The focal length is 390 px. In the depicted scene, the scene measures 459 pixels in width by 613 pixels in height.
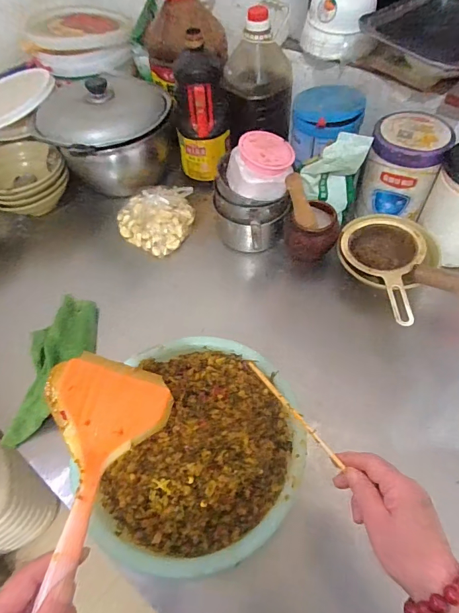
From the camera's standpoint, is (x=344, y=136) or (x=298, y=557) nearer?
(x=298, y=557)

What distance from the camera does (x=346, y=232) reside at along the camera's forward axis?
700 mm

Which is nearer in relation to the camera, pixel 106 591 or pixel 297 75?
pixel 297 75

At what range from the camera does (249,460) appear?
0.440 metres

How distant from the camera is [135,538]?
1.452ft

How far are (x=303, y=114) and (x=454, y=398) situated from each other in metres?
0.542

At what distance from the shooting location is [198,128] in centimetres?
77.4

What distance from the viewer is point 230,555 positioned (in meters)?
0.407

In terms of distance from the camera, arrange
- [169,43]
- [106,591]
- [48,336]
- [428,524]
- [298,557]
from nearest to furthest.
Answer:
[428,524], [298,557], [48,336], [169,43], [106,591]

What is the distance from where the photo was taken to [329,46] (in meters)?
0.724

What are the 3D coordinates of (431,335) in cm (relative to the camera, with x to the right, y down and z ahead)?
(35.5, 5.2, 68.7)

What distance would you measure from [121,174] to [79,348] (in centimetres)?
40.0

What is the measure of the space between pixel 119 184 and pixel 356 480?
72.8 centimetres

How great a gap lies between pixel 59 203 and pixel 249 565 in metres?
0.754

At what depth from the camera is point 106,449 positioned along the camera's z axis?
340 millimetres

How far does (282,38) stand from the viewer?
0.814m

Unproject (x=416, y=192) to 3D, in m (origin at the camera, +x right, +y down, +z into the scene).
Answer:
(0.340, -0.208, 0.710)

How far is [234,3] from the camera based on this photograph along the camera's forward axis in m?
0.817

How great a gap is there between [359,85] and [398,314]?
464 mm

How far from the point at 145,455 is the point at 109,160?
2.113ft

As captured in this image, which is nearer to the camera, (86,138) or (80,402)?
(80,402)

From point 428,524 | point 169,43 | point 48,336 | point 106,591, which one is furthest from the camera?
point 106,591

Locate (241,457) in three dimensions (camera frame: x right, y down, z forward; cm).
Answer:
(1.4, 16.9, 43.8)
